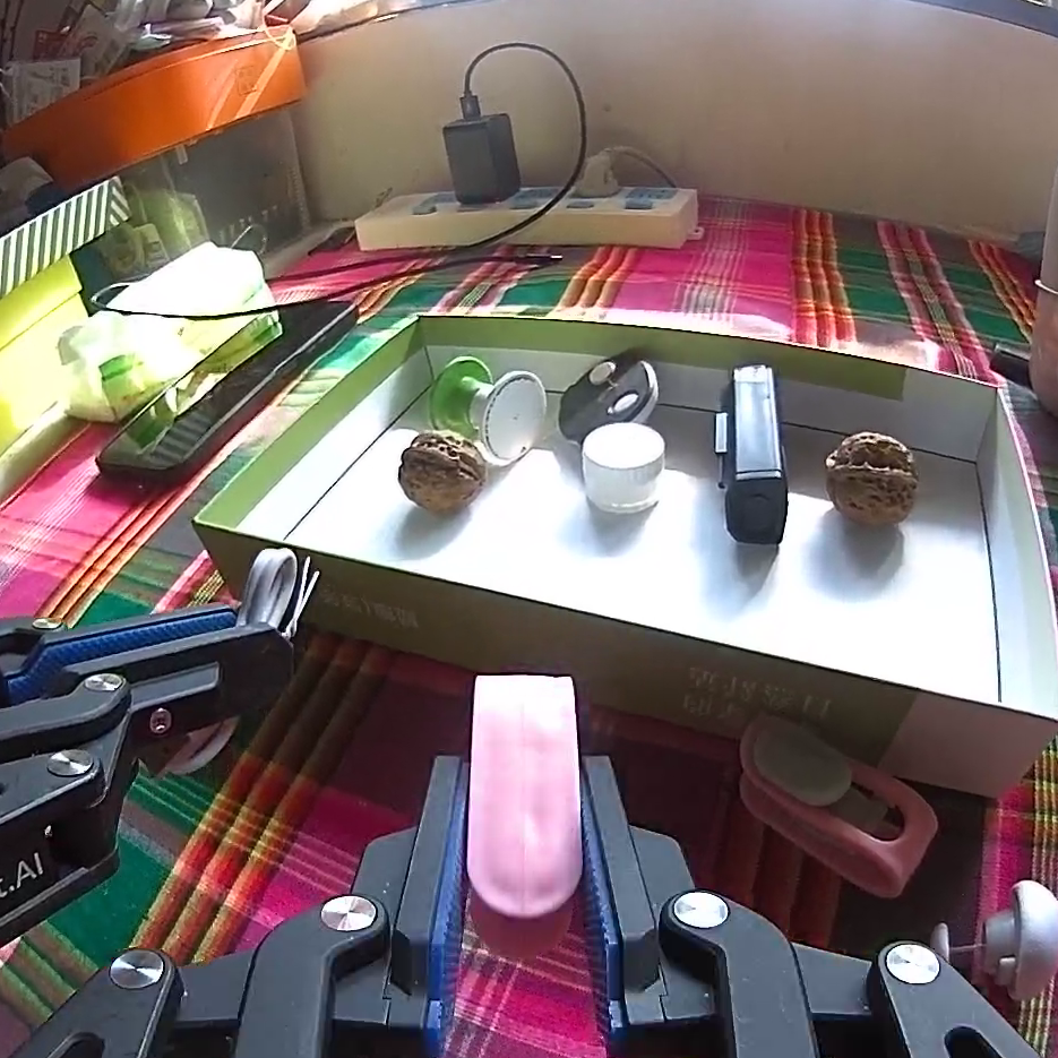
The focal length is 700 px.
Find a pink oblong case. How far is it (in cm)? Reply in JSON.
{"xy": [525, 796], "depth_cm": 10.4}
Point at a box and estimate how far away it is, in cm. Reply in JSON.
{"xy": [633, 660], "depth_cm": 15.4}
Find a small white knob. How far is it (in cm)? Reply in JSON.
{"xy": [1017, 931], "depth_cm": 9.8}
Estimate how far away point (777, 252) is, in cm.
38.6
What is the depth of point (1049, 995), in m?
0.10
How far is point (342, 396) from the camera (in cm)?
24.9
